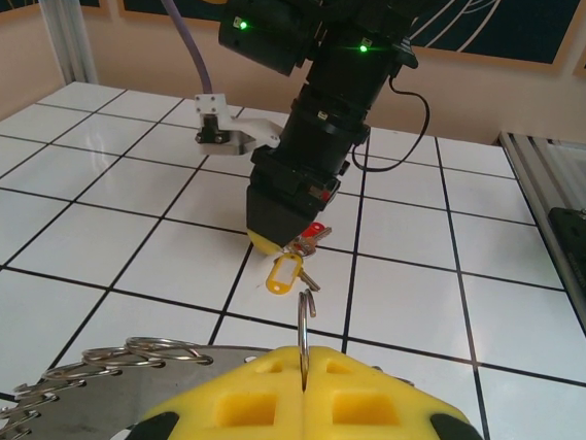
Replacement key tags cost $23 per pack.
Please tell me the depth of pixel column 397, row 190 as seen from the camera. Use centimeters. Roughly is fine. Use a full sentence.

The image puts pixel column 397, row 190 at a depth of 49cm.

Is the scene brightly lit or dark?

Brightly lit

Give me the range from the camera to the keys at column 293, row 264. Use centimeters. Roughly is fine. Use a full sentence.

From where the picture was taken, the keys at column 293, row 264 are about 38cm away.

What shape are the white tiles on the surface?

Four-sided, like squares

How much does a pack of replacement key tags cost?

A pack of replacement key tags costs $23.

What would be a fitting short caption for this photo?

Robot arm reaching for keys

